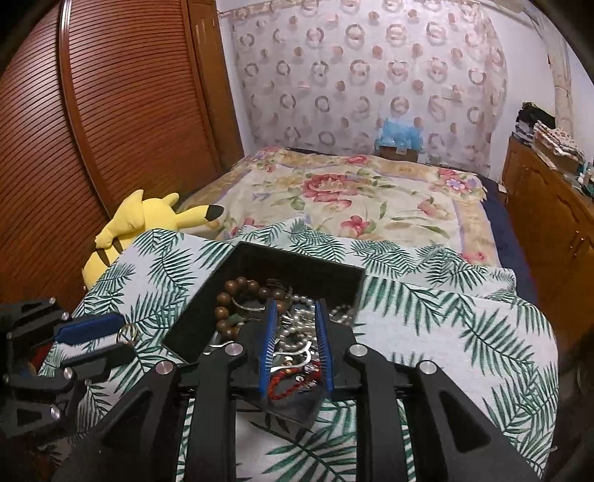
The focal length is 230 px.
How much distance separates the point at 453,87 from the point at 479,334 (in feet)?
6.19

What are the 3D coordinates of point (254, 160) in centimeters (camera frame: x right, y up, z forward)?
(-24.7, 53.3, 126.8)

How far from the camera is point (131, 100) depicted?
624mm

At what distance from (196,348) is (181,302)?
8.4 cm

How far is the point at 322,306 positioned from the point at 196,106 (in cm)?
130.0

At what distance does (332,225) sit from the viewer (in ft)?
2.58

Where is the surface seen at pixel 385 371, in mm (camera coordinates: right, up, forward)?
(31, -42, 67)

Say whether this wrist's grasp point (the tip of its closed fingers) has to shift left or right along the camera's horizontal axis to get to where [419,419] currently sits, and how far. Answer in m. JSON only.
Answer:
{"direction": "right", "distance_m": 0.038}

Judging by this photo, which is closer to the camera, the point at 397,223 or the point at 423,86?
the point at 397,223

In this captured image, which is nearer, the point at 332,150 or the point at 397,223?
the point at 397,223

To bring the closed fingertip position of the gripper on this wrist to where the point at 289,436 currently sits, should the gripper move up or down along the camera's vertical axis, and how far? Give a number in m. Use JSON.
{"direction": "down", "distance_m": 0.112}

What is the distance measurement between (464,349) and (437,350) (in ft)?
0.10

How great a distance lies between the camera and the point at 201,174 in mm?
1160

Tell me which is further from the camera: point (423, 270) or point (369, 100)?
point (369, 100)

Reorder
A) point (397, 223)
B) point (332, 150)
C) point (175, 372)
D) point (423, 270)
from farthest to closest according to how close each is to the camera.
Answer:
point (332, 150) > point (397, 223) > point (423, 270) > point (175, 372)

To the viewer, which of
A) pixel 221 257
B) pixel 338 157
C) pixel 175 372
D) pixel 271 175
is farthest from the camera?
pixel 338 157

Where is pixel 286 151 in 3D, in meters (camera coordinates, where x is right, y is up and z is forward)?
(-0.056, 0.608, 1.322)

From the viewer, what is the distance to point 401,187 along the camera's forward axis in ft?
3.07

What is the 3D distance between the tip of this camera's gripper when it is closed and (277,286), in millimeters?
109

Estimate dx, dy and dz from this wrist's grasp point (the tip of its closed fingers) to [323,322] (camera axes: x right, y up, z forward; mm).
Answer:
(11, 3, -29)

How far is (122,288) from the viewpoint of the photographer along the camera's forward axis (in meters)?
0.28

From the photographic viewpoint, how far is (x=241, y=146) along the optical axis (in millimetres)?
2181

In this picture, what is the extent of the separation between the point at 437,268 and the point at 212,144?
4.163 ft

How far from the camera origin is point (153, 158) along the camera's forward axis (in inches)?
33.36

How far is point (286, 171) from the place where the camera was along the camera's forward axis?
118.2 cm

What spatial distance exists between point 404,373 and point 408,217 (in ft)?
2.68

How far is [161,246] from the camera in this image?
1.123ft
